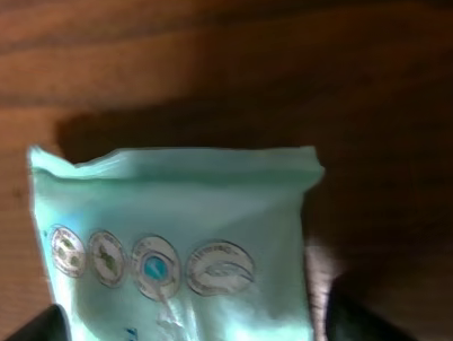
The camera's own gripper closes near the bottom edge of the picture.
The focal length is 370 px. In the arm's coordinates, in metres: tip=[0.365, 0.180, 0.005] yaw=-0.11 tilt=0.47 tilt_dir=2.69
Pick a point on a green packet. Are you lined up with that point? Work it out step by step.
Green packet: at (170, 225)
Where the gripper would land: (187, 330)
Offset right in the image ≈ -0.005 m
Offset up in the image ≈ 0.029 m
Image right, in the arm's axes = (cos(yaw), sin(yaw)) = (cos(-0.11), sin(-0.11)) = (0.994, -0.110)
Image up, in the arm's axes = (-sin(yaw), cos(yaw)) = (0.110, 0.994)
Move = offset right × image right + offset up × image up = -0.005 × (0.994, -0.110) + 0.029 × (0.110, 0.994) = (-0.002, 0.029) m
New position = tip + move = (0.365, 0.180) + (-0.002, 0.029) = (0.363, 0.209) m
Length of the move = √((-0.002)² + 0.029²) = 0.029 m
Lined up (within 0.02 m)? 0.029 ≥ 0.02, so no
